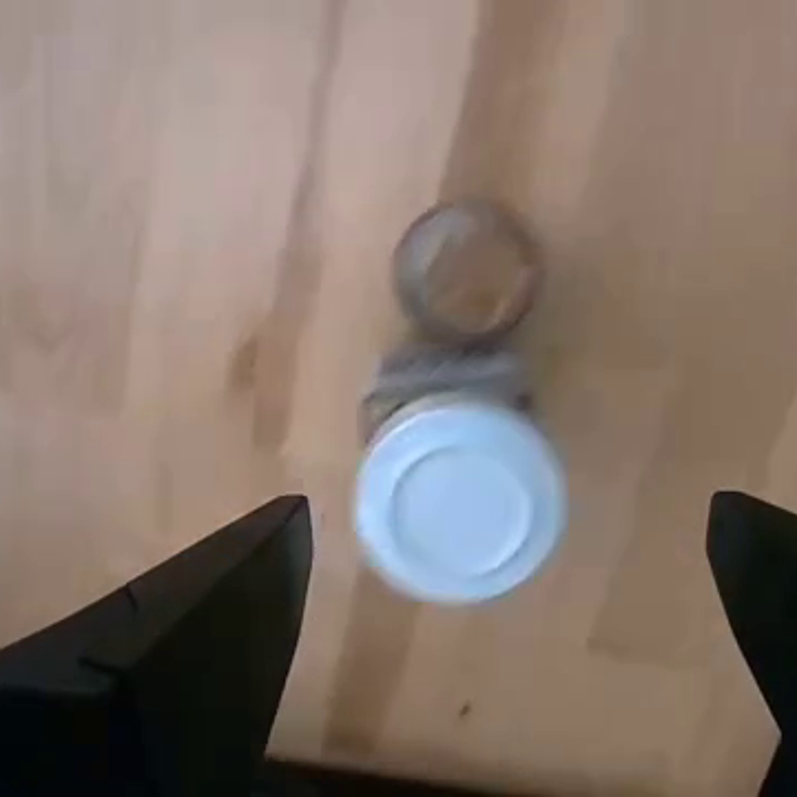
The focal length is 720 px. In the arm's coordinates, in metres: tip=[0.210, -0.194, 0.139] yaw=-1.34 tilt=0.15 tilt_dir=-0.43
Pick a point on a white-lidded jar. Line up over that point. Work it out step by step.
White-lidded jar: at (454, 492)
Where the gripper would land: (466, 455)
Offset right in the image ≈ -0.002 m
Offset up in the image ≈ -0.009 m
Image right, in the arm's axes = (cos(yaw), sin(yaw)) = (cos(-1.34), sin(-1.34)) = (0.229, -0.973)
Image up, in the arm's axes = (-sin(yaw), cos(yaw)) = (0.973, 0.229)
Move = offset right · image right + offset up · image up = -0.002 · (0.229, -0.973) + (-0.009) · (0.973, 0.229) = (-0.009, 0.000) m
New position = tip + move = (0.210, -0.194) + (-0.009, 0.000) = (0.201, -0.194) m
Distance to move = √((-0.009)² + 0.000²) = 0.009 m
Lined up before the move (within 0.02 m)? 0.009 < 0.02, so yes
